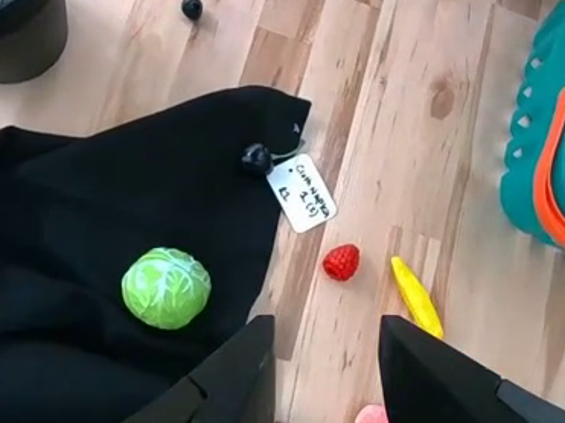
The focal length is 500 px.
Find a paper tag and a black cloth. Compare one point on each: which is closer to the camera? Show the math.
Paper tag: at (308, 190), depth ≈ 35.3 cm
Black cloth: at (0, 238), depth ≈ 29.6 cm
Compare the depths: 29.6 < 35.3
Closer to the camera: black cloth
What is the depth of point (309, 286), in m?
0.348
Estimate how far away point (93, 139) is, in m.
0.318
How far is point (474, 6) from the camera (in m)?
0.404
